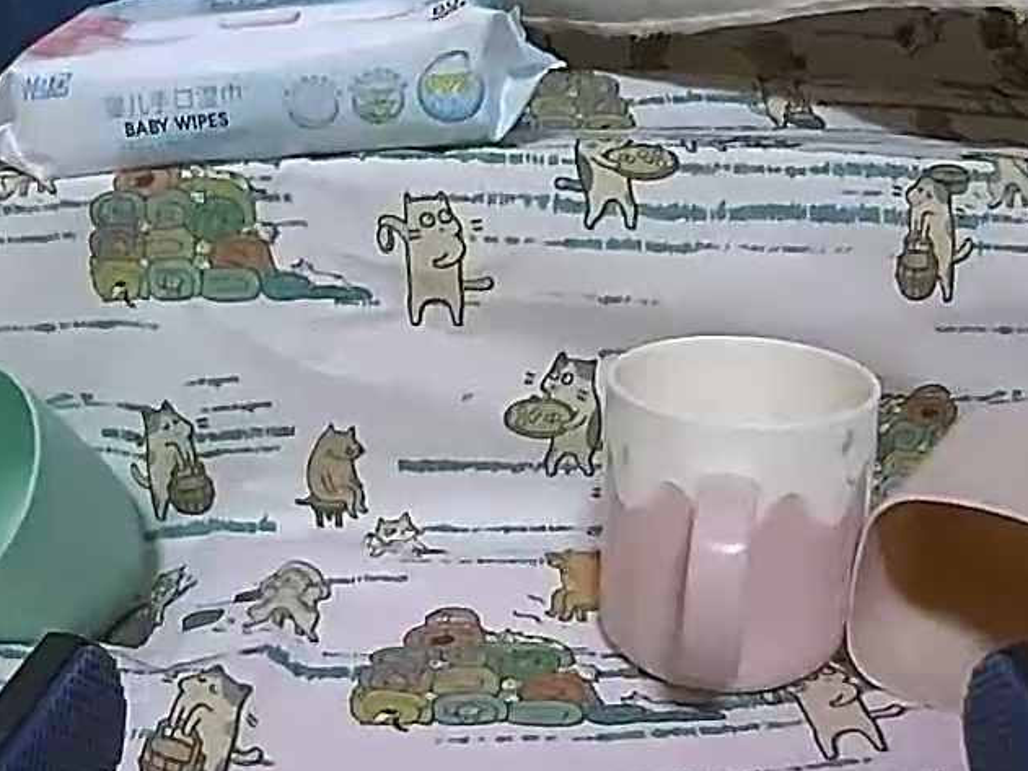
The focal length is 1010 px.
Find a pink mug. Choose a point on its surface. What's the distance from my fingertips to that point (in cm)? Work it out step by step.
Where the fingertips would meet: pixel (535, 615), depth ≈ 13.1 cm
Pink mug: pixel (737, 445), depth ≈ 26.0 cm
Forward = object depth - fingertip depth = 26.0 - 13.1 = 12.9 cm
Right of the fingertips ≈ 5.3 cm
Down from the fingertips ≈ -1.1 cm
Distance = √(forward² + right² + down²) = √(12.9² + 5.3² + (-1.1)²) = 14.0 cm
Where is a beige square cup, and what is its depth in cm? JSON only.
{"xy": [971, 556], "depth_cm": 29.6}
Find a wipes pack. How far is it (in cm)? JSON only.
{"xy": [329, 62], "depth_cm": 34.1}
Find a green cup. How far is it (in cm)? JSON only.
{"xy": [39, 548], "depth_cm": 29.0}
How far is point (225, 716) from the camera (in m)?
0.271
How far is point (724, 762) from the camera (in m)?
0.260
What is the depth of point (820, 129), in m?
0.435
